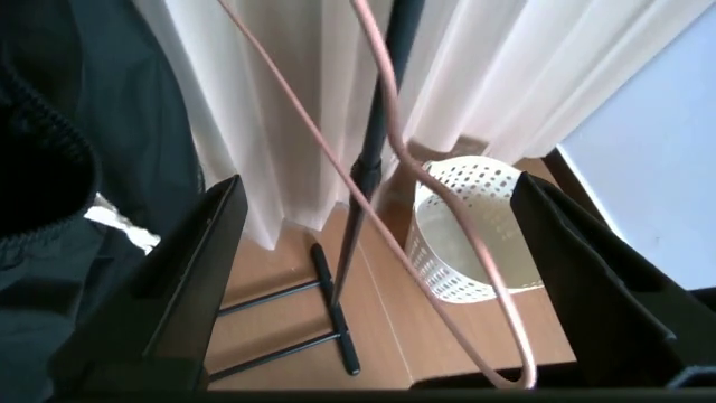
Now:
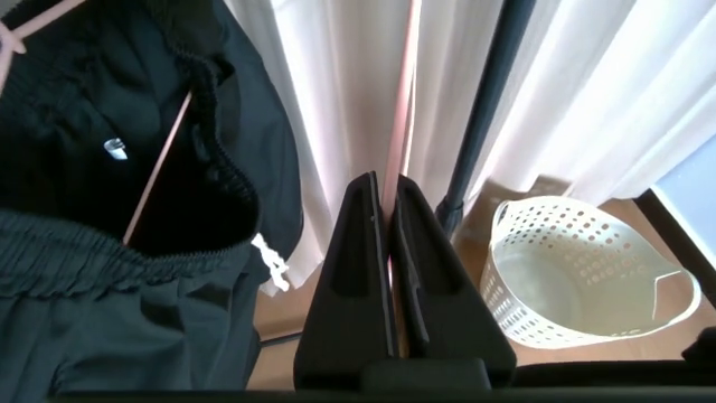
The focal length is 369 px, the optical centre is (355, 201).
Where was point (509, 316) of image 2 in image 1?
[433, 276]
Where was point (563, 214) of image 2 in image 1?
[482, 173]
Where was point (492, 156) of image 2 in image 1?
[413, 117]
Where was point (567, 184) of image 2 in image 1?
[485, 144]
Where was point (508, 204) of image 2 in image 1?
[431, 165]
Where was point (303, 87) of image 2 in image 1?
[186, 20]
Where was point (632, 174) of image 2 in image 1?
[541, 134]
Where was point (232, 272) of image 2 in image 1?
[72, 261]
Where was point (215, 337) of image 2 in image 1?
[46, 352]
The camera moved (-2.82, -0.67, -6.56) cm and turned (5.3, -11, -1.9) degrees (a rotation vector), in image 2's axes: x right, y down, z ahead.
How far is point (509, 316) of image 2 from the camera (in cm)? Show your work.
Match in image 1: (433, 276)
Lens distortion: small
Corrected for the turn = (433, 276) rotated by (-5.3, 11, 1.9) degrees = (511, 322)
Parallax in y = 322 - 316 = 6 px, too small to triangulate
Depth ~ 96.3 cm
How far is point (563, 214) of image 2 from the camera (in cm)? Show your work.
Match in image 1: (482, 173)
Lens distortion: small
Corrected for the turn = (482, 173) rotated by (-5.3, 11, 1.9) degrees = (568, 212)
Parallax in x = 568 - 563 = 5 px, too small to triangulate
Depth ~ 105.7 cm
